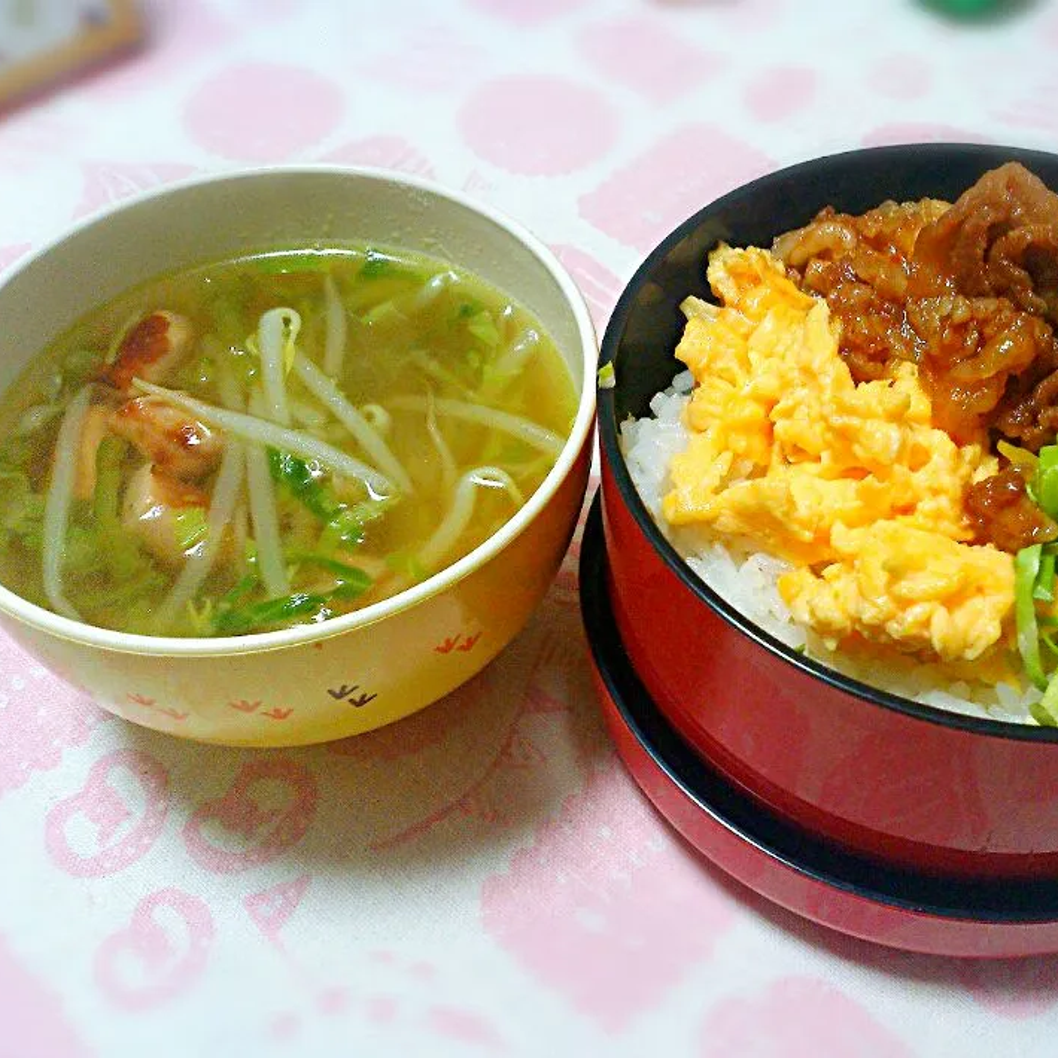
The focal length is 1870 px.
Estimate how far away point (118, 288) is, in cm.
36.0
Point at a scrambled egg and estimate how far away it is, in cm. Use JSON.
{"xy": [830, 473], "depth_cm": 31.4}
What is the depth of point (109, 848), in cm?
33.2
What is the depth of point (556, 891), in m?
0.330
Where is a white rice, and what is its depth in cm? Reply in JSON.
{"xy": [899, 680], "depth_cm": 30.5}
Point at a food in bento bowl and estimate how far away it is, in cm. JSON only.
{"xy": [1009, 461], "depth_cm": 31.5}
